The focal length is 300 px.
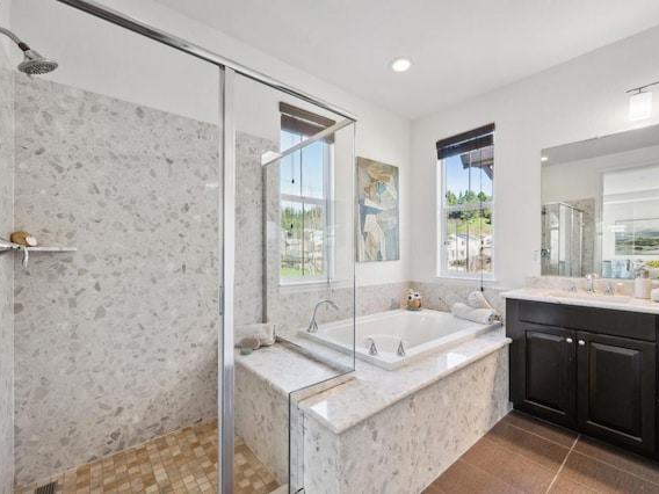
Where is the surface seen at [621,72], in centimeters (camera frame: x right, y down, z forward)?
(210, -126, 215)

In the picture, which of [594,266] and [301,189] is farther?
[594,266]

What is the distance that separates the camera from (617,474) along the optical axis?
1.63 meters

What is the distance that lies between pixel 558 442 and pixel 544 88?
2.67m

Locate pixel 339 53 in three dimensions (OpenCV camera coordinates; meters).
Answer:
(0.07, -1.49, 2.28)

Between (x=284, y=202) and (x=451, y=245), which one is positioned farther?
(x=451, y=245)

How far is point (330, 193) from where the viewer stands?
6.76ft

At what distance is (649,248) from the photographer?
2064mm

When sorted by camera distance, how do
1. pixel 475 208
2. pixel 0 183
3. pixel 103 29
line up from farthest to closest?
1. pixel 475 208
2. pixel 103 29
3. pixel 0 183

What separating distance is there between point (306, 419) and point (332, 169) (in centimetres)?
149

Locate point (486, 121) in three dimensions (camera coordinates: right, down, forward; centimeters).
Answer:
(150, -121, 284)

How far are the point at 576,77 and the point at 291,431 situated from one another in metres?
3.21

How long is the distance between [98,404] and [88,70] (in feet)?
6.11

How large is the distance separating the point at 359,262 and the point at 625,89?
2368 millimetres

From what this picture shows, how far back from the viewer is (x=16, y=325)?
1.44 metres

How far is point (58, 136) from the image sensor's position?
1539 mm

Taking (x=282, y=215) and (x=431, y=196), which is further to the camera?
(x=431, y=196)

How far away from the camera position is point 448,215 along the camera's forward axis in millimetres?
3162

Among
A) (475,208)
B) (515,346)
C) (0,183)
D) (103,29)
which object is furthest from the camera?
(475,208)

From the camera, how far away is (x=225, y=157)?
1277 millimetres

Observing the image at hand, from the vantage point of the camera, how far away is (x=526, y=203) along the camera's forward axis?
2605 mm

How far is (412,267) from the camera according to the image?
339cm

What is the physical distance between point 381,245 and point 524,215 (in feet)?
4.26
